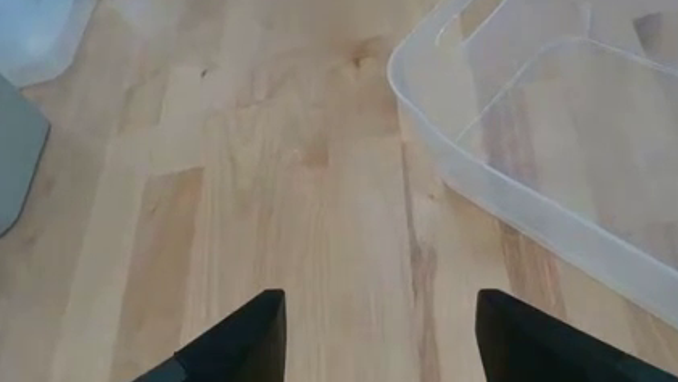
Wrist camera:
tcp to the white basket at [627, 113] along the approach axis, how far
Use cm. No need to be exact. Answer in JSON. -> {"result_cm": 18}
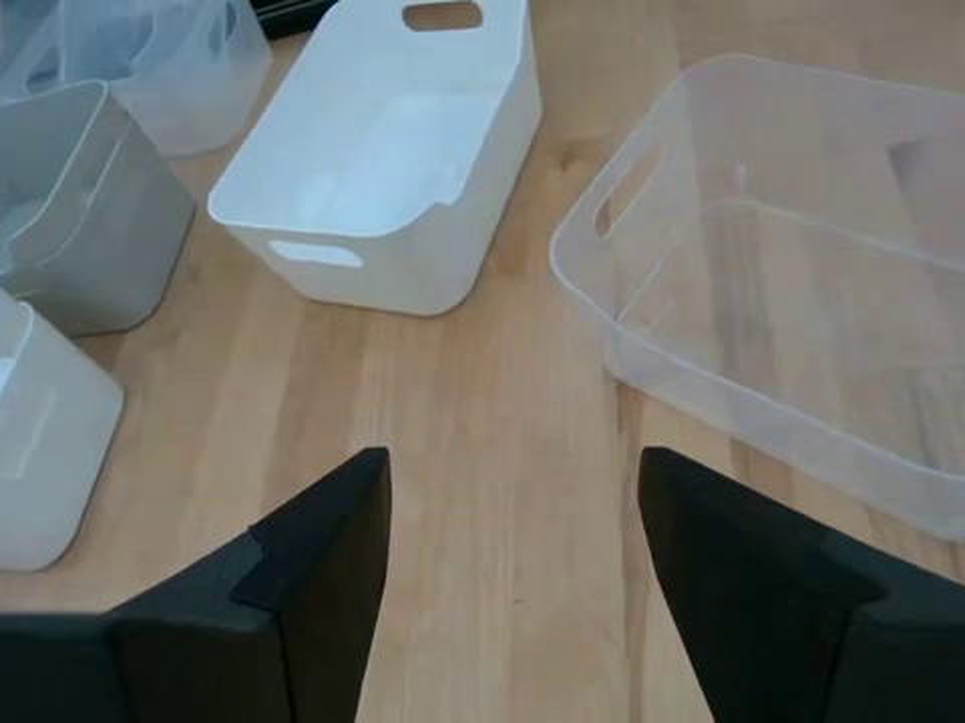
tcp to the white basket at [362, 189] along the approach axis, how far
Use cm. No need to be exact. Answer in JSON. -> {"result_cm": 36}
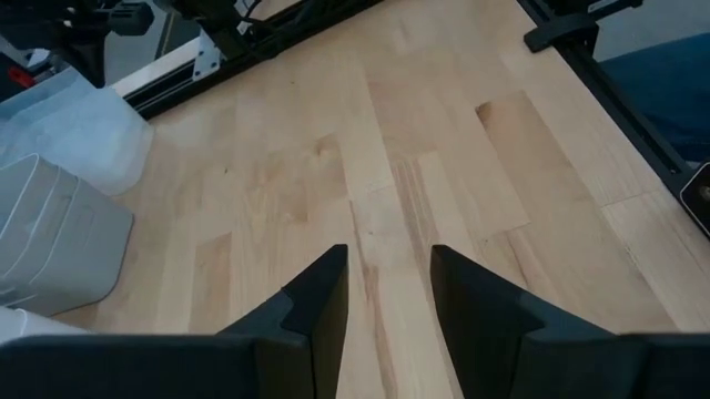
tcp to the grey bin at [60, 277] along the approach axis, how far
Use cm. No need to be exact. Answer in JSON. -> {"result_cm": 23}
